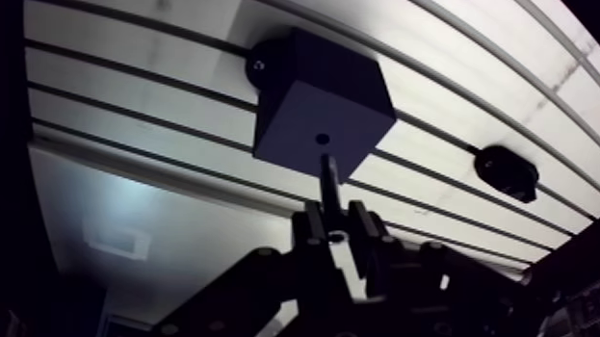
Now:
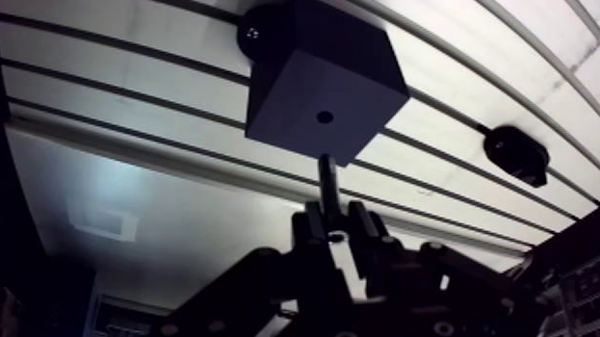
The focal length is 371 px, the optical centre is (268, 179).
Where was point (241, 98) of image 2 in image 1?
[249, 124]
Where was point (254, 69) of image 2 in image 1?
[261, 98]
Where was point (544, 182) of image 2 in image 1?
[534, 197]
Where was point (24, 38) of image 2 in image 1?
[51, 63]
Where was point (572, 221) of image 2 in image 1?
[567, 237]
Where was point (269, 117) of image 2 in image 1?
[273, 140]
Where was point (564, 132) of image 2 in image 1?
[552, 149]
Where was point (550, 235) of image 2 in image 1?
[547, 252]
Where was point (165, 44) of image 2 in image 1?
[181, 74]
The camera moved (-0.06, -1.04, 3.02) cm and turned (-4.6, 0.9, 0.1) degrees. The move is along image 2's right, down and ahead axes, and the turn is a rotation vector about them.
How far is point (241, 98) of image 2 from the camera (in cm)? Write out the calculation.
Same point in image 1: (249, 124)
Lens distortion: small
With the camera's turn undone = (249, 124) rotated by (4.6, -0.9, -0.1) degrees = (243, 93)
Disparity in y = 93 - 98 = -5 px, too small to triangulate
Depth by eye ≈ 29.8 cm
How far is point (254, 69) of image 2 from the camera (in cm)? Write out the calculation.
Same point in image 1: (261, 98)
Lens distortion: small
With the camera's turn undone = (261, 98) rotated by (4.6, -0.9, -0.1) degrees = (255, 66)
Disparity in y = 66 - 69 = -3 px, too small to triangulate
Depth by eye ≈ 24.4 cm
